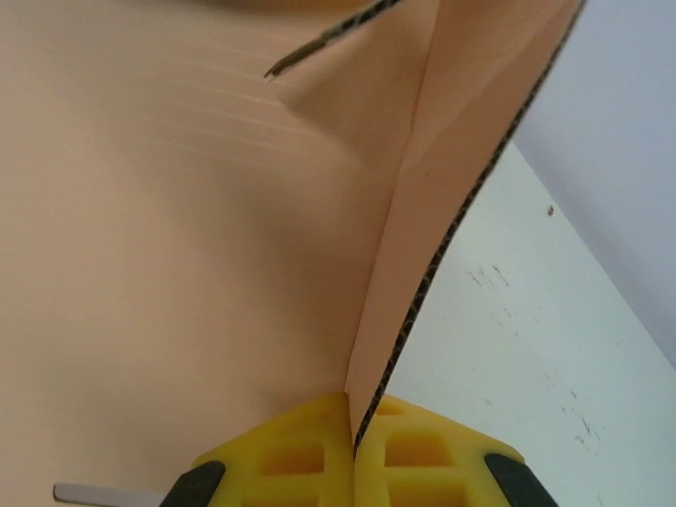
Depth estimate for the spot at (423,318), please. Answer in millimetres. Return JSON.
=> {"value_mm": 257}
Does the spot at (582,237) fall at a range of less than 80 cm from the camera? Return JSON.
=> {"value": true}
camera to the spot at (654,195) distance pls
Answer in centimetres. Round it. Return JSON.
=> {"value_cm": 34}
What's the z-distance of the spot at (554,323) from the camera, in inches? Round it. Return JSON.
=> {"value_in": 13}
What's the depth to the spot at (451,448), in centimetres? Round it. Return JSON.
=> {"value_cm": 7}
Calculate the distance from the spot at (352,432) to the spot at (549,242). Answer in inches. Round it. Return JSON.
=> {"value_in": 14}
